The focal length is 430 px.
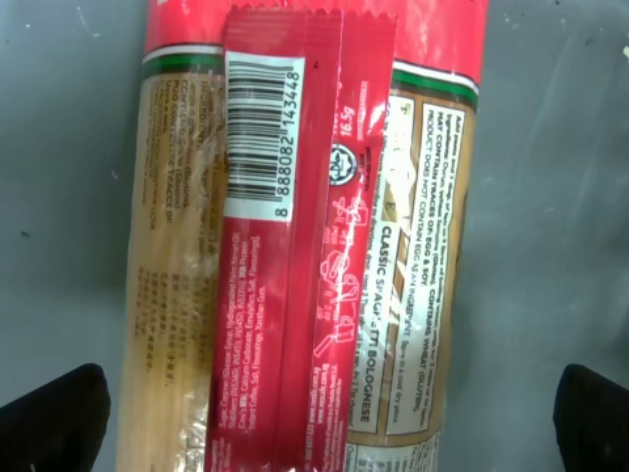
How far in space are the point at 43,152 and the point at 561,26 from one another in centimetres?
15.4

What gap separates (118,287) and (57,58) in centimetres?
6.7

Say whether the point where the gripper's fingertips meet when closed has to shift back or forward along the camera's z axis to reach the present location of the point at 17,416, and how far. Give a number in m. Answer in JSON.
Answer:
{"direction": "back", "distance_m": 0.026}

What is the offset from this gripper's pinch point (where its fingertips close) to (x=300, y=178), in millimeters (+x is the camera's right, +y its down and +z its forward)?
(-4, -44, -20)

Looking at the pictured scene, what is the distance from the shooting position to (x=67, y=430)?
81 millimetres

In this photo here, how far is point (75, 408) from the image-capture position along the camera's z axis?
0.083 metres

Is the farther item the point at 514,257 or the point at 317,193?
the point at 514,257

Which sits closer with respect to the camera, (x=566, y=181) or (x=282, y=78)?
(x=282, y=78)

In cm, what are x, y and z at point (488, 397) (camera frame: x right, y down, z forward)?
(5.4, 5.0, 13.0)

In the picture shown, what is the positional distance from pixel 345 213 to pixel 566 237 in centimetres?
8.7

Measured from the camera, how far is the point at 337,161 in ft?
0.247

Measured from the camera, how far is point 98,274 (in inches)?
4.99

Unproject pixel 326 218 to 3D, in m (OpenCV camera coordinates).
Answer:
(0.002, -0.003, 0.076)

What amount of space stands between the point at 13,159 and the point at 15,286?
3.7 centimetres

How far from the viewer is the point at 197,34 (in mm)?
79

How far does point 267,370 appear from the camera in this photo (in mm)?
77

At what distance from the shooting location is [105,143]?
0.405 feet

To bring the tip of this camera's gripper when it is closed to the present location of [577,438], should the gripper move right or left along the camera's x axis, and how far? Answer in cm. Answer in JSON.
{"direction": "right", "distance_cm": 4.7}

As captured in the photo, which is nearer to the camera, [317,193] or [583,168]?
[317,193]

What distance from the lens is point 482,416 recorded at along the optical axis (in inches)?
5.15

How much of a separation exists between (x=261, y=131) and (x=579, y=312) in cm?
11.3

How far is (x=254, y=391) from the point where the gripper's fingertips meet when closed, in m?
0.023

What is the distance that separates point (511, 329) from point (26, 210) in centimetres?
14.9

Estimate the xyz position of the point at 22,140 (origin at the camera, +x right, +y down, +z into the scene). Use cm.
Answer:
(-8.4, -2.7, 12.4)

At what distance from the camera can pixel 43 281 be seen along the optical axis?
12.7 centimetres
